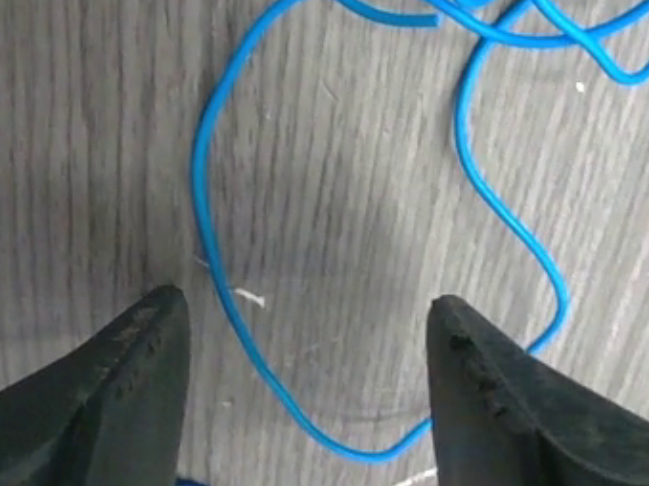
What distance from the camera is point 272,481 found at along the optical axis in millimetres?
183

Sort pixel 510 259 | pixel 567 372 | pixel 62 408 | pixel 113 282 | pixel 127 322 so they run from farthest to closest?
1. pixel 567 372
2. pixel 510 259
3. pixel 113 282
4. pixel 127 322
5. pixel 62 408

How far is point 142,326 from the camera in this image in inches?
4.84

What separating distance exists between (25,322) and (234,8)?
66 mm

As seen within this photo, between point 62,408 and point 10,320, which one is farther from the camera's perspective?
point 10,320

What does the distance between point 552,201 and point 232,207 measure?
6.4cm

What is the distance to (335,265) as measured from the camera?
0.516ft

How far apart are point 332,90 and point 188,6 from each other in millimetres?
28

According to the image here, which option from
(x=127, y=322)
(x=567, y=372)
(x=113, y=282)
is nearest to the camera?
(x=127, y=322)

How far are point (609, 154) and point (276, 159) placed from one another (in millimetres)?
67

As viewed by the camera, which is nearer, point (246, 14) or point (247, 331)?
point (246, 14)

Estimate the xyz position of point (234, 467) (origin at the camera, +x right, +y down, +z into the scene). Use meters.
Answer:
(-0.019, 0.048, 0.178)

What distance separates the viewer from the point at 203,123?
13.3 cm

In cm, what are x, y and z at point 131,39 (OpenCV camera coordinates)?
(-2.9, -3.1, 12.4)

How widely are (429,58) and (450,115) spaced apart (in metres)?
0.012

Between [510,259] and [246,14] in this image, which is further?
[510,259]

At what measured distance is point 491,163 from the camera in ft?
0.508

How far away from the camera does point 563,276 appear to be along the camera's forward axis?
17.6cm

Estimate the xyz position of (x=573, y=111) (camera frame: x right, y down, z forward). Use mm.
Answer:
(46, -25, 154)

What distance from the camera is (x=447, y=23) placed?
0.450ft

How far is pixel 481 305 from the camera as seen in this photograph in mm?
173

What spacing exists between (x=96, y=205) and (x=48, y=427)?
0.191 feet

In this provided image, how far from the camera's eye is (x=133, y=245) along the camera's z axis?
0.143 m
